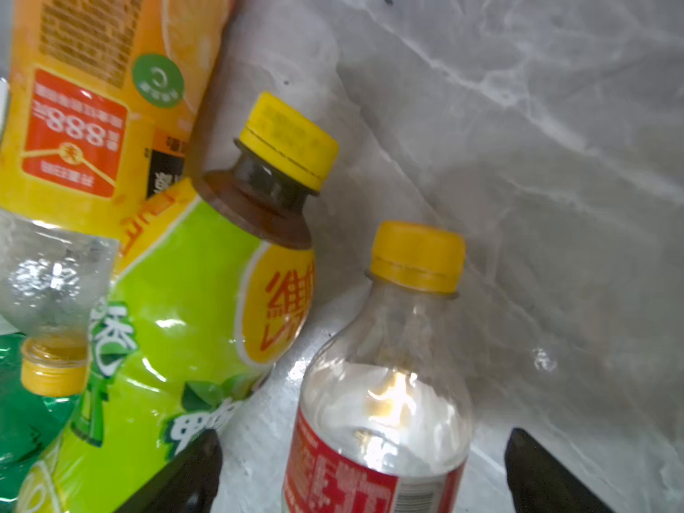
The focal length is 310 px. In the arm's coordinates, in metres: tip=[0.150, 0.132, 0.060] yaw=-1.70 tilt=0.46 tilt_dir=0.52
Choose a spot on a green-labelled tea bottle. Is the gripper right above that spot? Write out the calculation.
Green-labelled tea bottle: at (169, 332)
Going straight down, the gripper lands at: (357, 447)
Offset right in the image ≈ -0.053 m
Offset up in the image ≈ 0.034 m
Image right, in the arm's axes = (cos(yaw), sin(yaw)) = (cos(-1.70), sin(-1.70)) = (-0.129, -0.992)
Image up, in the arm's axes = (-sin(yaw), cos(yaw)) = (0.992, -0.129)
Move = offset right × image right + offset up × image up = -0.053 × (-0.129, -0.992) + 0.034 × (0.992, -0.129) = (0.041, 0.048) m
New position = tip + move = (0.150, 0.132) + (0.041, 0.048) = (0.191, 0.180) m
Length of the move = √(0.041² + 0.048²) = 0.063 m
Lined up (within 0.02 m)? 0.063 ≥ 0.02, so no
